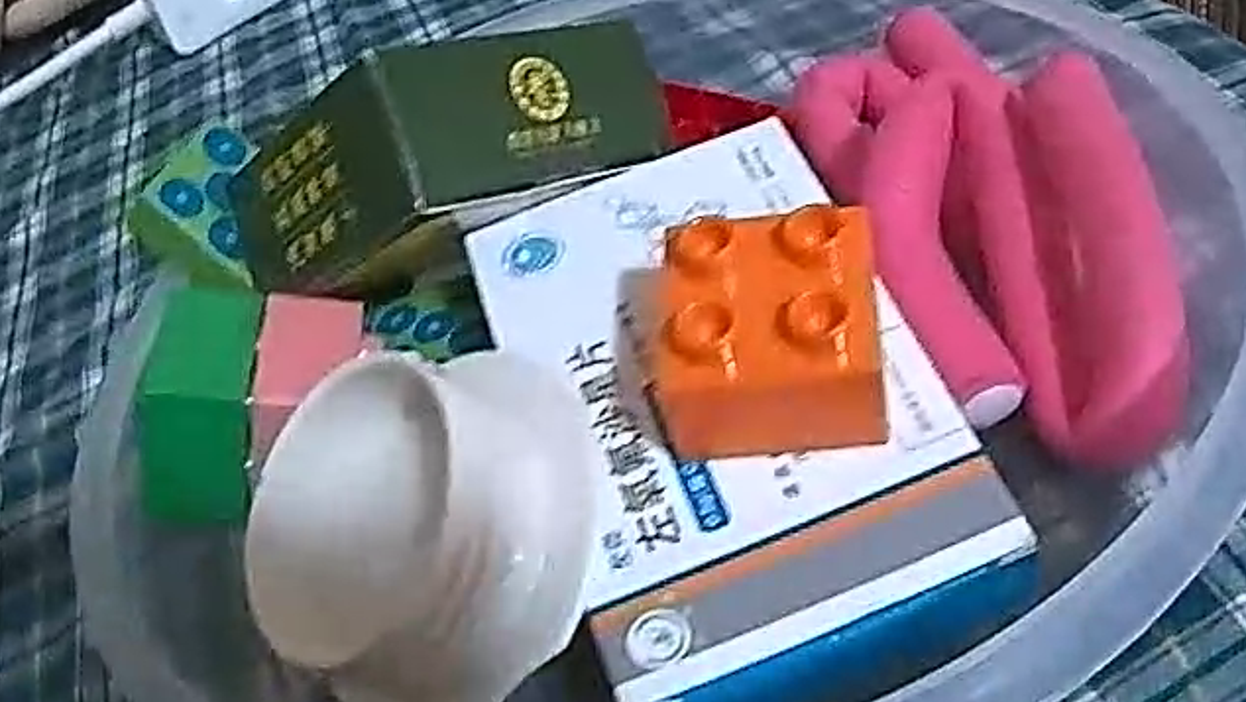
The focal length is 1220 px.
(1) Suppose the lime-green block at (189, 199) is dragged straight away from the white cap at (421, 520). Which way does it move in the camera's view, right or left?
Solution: left
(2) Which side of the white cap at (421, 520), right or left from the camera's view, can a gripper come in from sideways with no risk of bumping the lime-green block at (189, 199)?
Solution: right
